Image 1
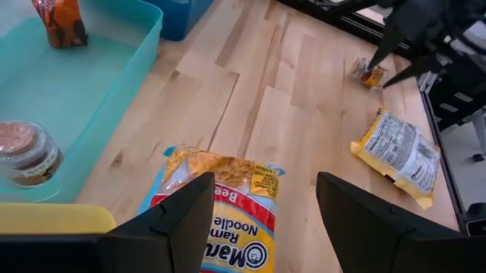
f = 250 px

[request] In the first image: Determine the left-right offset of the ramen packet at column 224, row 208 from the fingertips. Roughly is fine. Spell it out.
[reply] Left: three centimetres
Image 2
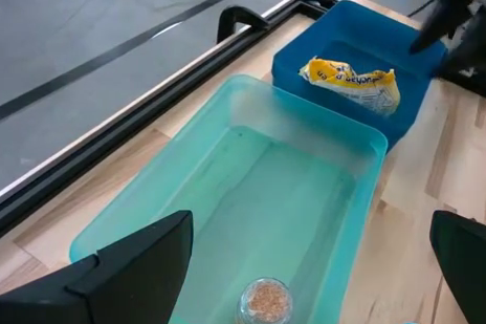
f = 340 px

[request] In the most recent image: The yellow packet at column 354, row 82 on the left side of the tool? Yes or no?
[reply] No
